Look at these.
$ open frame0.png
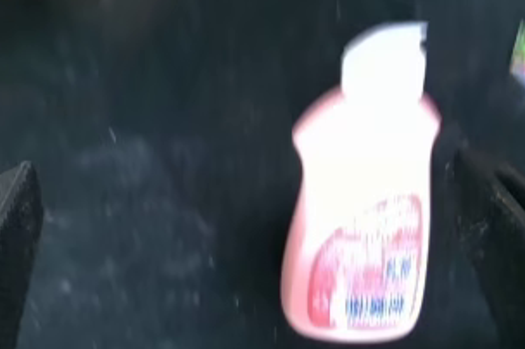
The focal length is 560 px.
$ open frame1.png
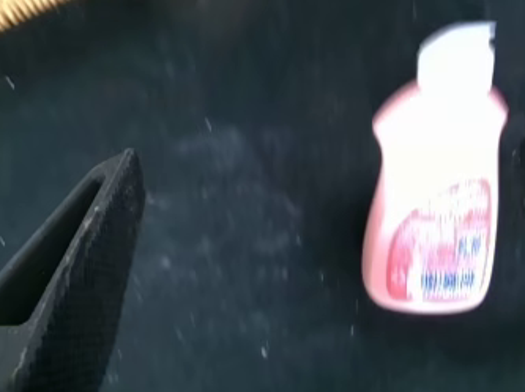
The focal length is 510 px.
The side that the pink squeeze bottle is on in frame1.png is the right.
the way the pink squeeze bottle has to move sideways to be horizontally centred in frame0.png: left.
